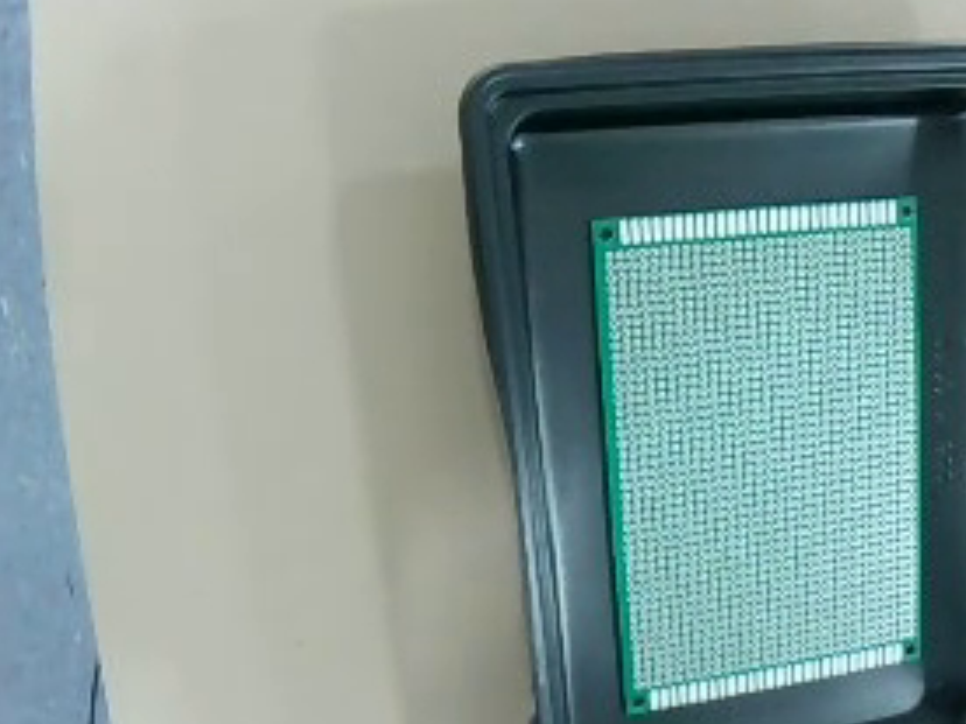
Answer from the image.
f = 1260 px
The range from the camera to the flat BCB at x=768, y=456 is 29.6 centimeters.
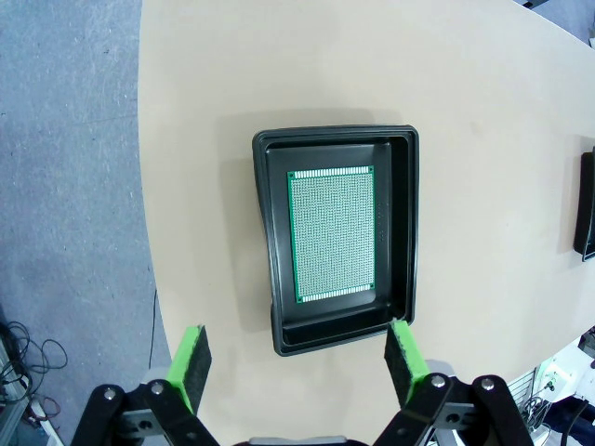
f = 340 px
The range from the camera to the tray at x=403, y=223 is 29.0 centimeters.
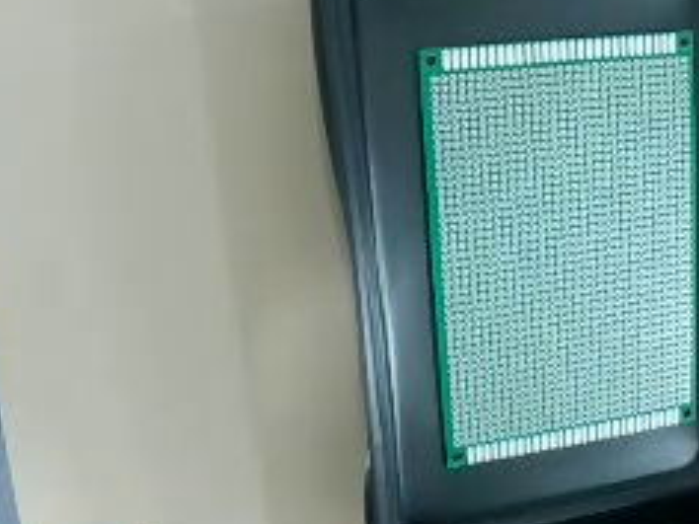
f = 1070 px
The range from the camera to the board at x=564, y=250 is 29.6 centimeters.
